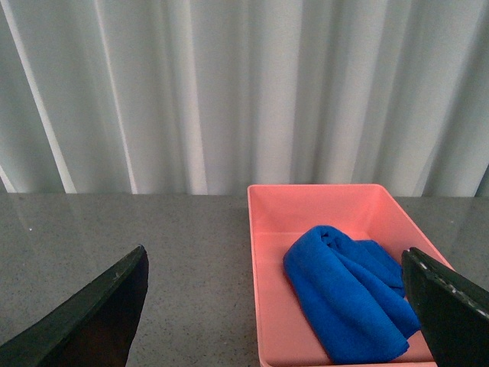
Q1. Along the gripper's pointing direction, how far is the fingertip plane from the blue towel @ (348, 294) in inches? Just the number.
A1. 7

Q2. Going by the picture from the wrist, should the gripper shift up or shift down to point at the blue towel @ (348, 294)?
A2. down

Q3. How much do the fingers need to go left or right to get in line with the blue towel @ (348, 294) in inches?
A3. right: 4

